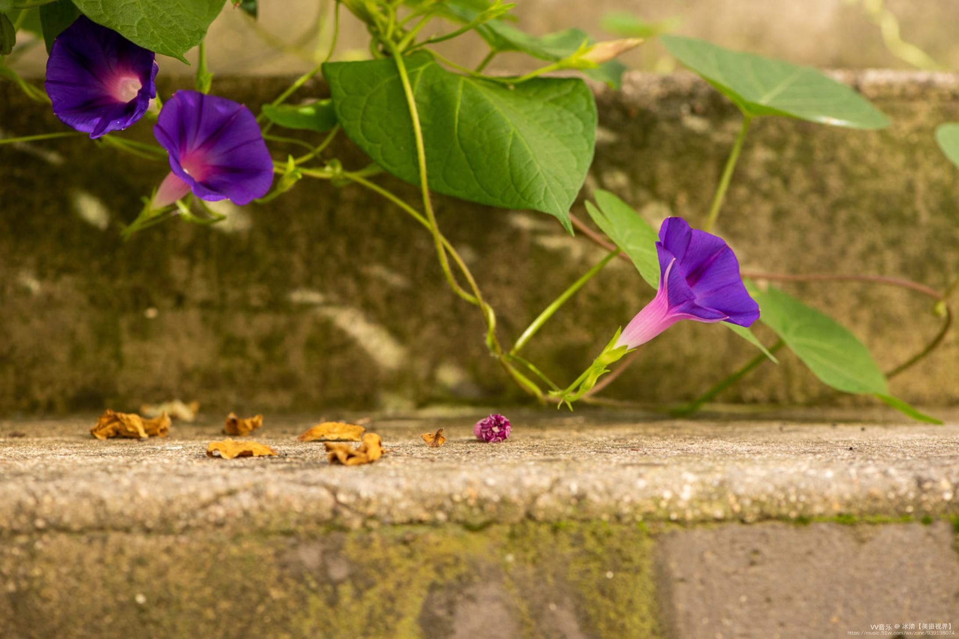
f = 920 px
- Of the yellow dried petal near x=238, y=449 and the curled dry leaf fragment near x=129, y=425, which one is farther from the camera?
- the curled dry leaf fragment
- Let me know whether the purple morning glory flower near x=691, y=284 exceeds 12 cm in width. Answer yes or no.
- no
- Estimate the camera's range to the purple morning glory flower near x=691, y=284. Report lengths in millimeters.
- ~329 mm
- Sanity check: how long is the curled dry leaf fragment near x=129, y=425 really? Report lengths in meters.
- ~0.032 m
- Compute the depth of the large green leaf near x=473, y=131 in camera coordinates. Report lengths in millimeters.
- ~358 mm
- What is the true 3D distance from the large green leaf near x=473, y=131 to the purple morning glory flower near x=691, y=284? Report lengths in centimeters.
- ~10.4 cm
